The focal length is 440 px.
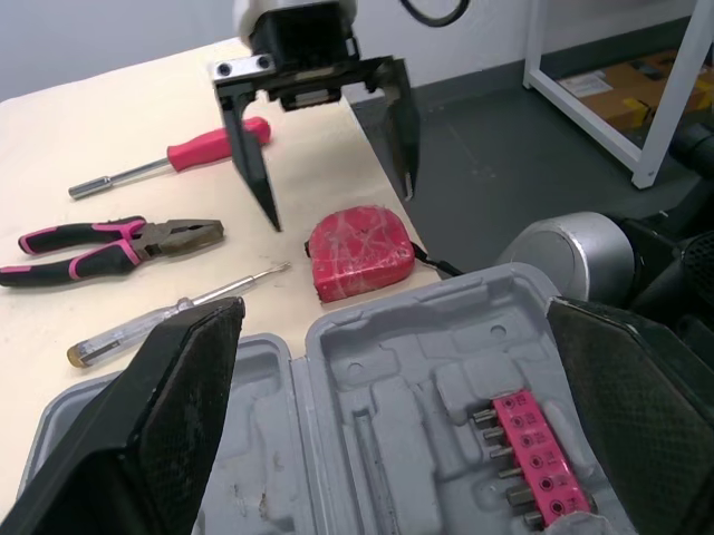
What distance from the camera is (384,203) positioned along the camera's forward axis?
301mm

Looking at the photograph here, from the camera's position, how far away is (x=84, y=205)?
0.355 meters

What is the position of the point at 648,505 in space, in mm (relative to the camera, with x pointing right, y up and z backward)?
(45, -37, -68)

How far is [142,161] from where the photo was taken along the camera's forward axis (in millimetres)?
388

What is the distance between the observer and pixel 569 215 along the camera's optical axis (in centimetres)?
33.7

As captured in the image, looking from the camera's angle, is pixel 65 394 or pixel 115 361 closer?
pixel 65 394

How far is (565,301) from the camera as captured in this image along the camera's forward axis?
9.6 centimetres

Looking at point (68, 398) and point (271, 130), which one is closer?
point (68, 398)

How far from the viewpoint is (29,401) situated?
0.236 meters

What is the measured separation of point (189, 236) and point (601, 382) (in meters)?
0.263

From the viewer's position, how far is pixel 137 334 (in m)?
0.247

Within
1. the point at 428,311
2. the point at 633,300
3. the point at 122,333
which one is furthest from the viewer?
the point at 633,300

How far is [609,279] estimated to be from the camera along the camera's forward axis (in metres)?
0.295

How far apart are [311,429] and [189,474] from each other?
0.378 ft

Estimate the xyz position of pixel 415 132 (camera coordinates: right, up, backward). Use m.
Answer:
(0.030, 0.073, -0.234)

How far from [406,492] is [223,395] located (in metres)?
0.102

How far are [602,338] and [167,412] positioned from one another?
0.244 ft

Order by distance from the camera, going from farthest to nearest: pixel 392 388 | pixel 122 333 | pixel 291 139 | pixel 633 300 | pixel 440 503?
pixel 291 139 → pixel 633 300 → pixel 122 333 → pixel 392 388 → pixel 440 503

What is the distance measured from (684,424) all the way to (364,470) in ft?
0.421

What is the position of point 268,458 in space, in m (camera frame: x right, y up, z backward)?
(-0.036, -0.076, -0.175)

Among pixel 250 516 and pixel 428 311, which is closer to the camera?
pixel 250 516

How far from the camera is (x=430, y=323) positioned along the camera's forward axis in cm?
21.9

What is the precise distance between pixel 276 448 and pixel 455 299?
0.105 metres
